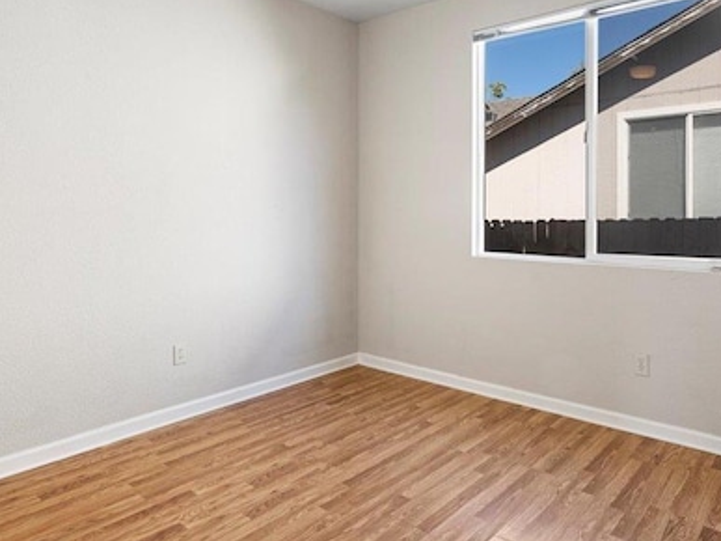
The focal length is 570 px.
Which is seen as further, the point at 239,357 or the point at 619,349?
the point at 239,357

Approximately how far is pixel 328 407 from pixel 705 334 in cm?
231

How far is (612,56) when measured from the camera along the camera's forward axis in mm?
3373

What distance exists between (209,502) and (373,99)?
125 inches

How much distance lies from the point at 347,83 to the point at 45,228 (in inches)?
99.7

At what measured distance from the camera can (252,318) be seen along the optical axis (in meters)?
4.07

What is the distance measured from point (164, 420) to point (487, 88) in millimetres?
3100

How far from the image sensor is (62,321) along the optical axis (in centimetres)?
317

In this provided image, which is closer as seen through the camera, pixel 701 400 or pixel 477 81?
pixel 701 400

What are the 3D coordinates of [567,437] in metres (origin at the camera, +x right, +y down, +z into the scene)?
(1.20, 0.95, 3.26)

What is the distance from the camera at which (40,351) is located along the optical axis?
3109 millimetres

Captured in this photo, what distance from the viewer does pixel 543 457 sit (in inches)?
119

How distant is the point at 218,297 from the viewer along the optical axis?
12.7ft

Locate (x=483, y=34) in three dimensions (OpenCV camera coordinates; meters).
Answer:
(0.88, -1.68, 3.87)

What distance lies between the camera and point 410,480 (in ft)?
9.32

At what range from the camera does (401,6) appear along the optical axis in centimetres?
424

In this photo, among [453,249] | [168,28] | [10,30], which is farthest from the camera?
[453,249]

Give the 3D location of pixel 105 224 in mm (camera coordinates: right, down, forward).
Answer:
(-1421, -266, 3287)

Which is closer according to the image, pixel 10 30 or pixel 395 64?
pixel 10 30

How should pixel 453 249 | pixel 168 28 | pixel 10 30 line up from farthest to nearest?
pixel 453 249, pixel 168 28, pixel 10 30

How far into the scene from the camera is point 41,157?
3036mm

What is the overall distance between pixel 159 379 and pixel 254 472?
0.99 metres

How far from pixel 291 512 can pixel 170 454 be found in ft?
3.12
